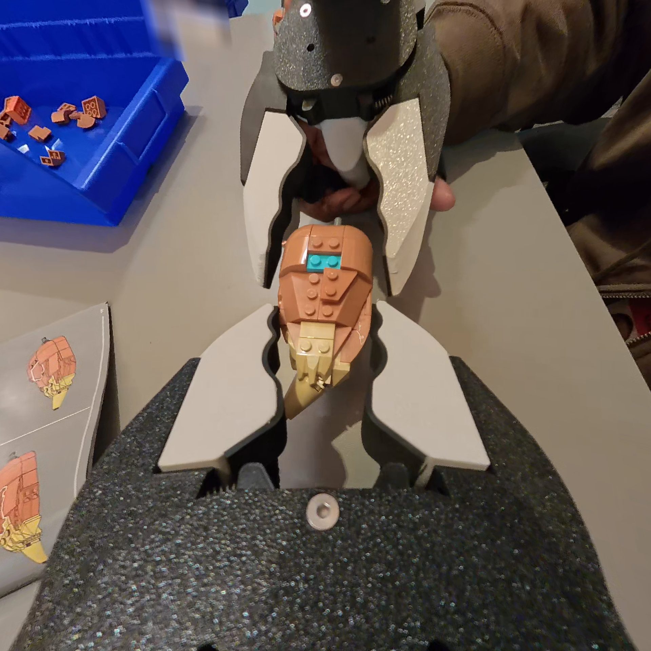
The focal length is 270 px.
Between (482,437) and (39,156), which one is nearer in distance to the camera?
(482,437)

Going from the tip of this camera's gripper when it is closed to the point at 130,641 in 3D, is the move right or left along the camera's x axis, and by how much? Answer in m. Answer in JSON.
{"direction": "left", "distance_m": 0.025}

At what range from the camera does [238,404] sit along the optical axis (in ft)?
0.248

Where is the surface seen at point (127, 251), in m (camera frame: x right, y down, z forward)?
(-0.188, -0.071, 0.260)

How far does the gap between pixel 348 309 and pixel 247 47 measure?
47.0 cm

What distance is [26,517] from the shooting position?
0.153 meters

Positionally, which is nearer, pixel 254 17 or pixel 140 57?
pixel 140 57

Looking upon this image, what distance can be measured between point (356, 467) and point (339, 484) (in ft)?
0.047

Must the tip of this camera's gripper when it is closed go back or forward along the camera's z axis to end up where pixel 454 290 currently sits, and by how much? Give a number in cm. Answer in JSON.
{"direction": "forward", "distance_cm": 6.4}

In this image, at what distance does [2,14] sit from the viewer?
0.288 metres

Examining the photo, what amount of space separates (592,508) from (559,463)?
24mm

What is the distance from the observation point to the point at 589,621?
4.1cm

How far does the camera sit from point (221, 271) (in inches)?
9.41

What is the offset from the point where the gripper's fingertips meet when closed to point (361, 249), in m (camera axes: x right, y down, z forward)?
(0.018, -0.027, -0.014)

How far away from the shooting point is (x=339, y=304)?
4.88 inches

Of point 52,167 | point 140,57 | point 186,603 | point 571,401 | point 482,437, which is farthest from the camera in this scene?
point 52,167

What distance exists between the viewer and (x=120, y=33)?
0.282m

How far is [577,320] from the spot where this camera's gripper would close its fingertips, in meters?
0.181

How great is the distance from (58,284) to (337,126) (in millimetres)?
282

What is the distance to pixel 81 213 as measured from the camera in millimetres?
254

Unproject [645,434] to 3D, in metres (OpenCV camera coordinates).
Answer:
(0.187, 0.064, 0.160)

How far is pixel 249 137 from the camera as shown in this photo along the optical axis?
14.9cm

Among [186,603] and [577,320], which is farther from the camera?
[577,320]

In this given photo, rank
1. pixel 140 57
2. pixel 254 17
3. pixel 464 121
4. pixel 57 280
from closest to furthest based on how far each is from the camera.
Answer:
pixel 464 121, pixel 57 280, pixel 140 57, pixel 254 17

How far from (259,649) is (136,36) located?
461 millimetres

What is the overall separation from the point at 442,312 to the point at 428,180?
0.335ft

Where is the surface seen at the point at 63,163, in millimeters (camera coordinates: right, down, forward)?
(-305, -189, 318)
